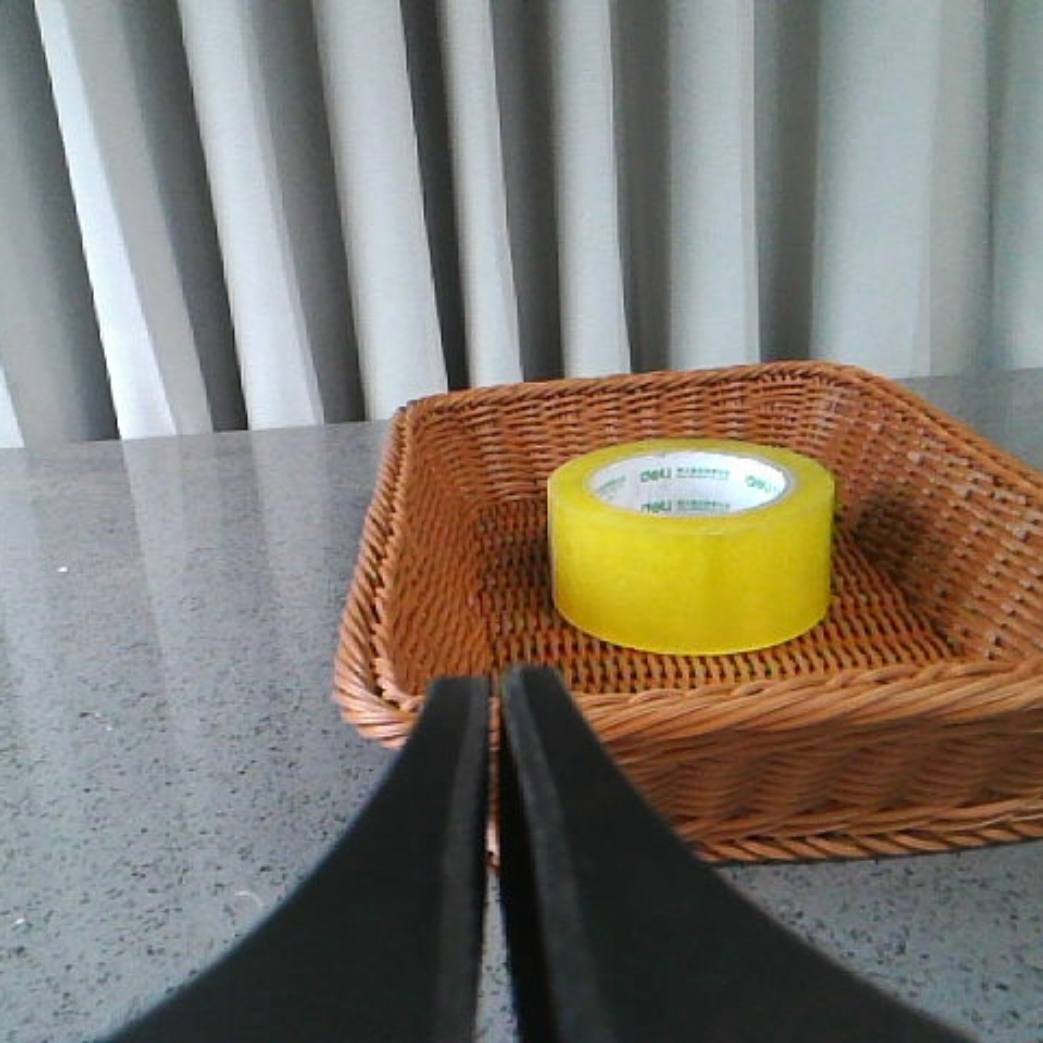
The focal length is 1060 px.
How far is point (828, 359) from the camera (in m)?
0.794
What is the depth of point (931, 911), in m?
0.281
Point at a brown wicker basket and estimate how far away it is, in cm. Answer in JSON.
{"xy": [1013, 639], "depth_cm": 36.2}
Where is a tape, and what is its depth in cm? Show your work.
Pixel: (689, 542)
Edge pixels: (550, 546), (831, 546)
Apparent size = 831 - 550 = 281 px
Actual size ~ 10.7 cm
Distance from the camera = focal length * actual size / apparent size = 1060 * 10.7 / 281 = 40.4 cm
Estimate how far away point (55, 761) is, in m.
0.379
